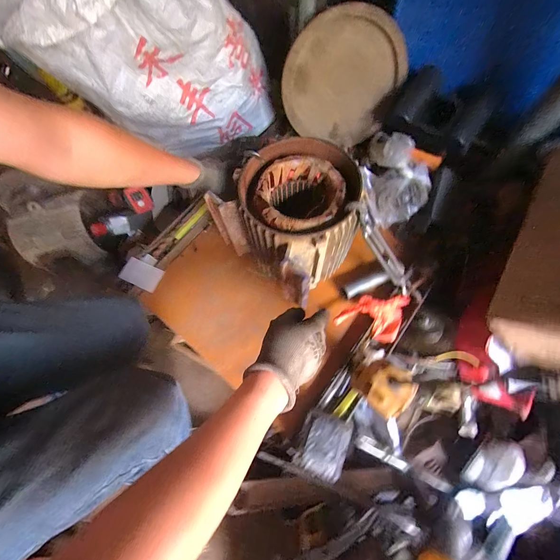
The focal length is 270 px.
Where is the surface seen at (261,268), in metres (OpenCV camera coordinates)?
(-0.049, -0.030, 0.693)

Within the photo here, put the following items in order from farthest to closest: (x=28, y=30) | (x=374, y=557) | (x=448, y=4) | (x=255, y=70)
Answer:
(x=255, y=70) → (x=374, y=557) → (x=448, y=4) → (x=28, y=30)

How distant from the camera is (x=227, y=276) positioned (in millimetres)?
699

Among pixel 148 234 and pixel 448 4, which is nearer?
pixel 448 4

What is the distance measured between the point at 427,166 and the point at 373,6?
0.362 meters

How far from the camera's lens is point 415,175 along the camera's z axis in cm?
66.1

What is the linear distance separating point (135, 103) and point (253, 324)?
0.584m

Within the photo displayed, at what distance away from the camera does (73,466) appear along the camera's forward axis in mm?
279

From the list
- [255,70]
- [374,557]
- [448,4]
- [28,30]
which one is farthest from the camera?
[255,70]

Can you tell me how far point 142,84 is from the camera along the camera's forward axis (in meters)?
0.587

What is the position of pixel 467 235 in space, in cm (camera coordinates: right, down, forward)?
(43.1, -10.4, 64.0)

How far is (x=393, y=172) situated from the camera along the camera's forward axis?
69.0 centimetres

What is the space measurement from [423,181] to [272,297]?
455mm

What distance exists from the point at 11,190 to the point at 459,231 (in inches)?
54.38

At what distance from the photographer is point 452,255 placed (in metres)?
0.674

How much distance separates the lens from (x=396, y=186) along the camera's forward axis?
66.0cm

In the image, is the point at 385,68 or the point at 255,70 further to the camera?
the point at 255,70

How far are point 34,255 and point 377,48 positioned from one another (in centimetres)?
106.7

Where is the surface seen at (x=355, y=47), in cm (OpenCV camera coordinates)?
(17.0, -53.2, 61.0)

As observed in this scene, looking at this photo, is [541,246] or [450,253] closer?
[541,246]

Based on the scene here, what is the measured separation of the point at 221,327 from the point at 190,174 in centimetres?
34.9

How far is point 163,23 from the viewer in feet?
1.568

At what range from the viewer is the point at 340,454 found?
494 millimetres
